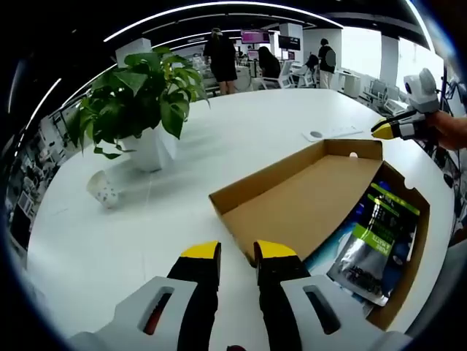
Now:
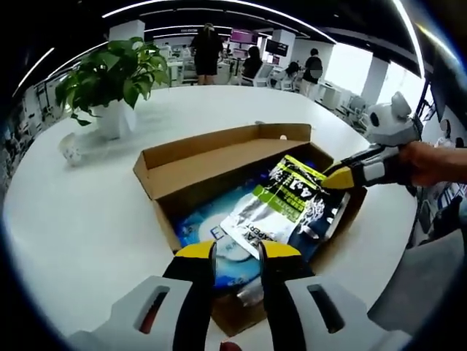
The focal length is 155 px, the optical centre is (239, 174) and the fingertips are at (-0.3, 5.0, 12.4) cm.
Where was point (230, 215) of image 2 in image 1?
[335, 261]
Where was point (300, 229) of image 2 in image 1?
[390, 260]
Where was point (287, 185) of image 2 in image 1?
[378, 218]
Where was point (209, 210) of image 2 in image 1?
[313, 261]
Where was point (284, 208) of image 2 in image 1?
[378, 243]
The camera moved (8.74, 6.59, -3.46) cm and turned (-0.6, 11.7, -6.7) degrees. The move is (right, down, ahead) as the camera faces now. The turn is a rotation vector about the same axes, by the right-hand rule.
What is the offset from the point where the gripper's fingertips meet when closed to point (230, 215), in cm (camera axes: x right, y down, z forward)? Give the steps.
In image 1: (335, 261)
Lens distortion: too large to triangulate
Depth ≈ 20.0 cm
Right of the camera = (x − centre x) × depth / focal length = (230 − 239) × 20.0 / 155 = -1.2 cm
Down from the camera = (y − centre y) × depth / focal length = (215 − 174) × 20.0 / 155 = 5.3 cm
From the fingertips = (right, down, depth) − fingertips = (-1.2, 5.3, 20.0) − (-0.3, 5.0, 12.4) = (-0.9, 0.3, 7.6) cm
Would the fingertips close on that exact spot? no
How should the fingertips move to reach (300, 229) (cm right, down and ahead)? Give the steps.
In image 1: (390, 260)
Lens distortion: too large to triangulate
Depth ≈ 17.6 cm
Right of the camera ≈ 7.7 cm
Down from the camera ≈ 7.0 cm
From the fingertips = (right, down, depth) − fingertips = (7.7, 7.0, 17.6) − (-0.3, 5.0, 12.4) = (8.0, 2.0, 5.2) cm
Would the fingertips close on that exact spot? no
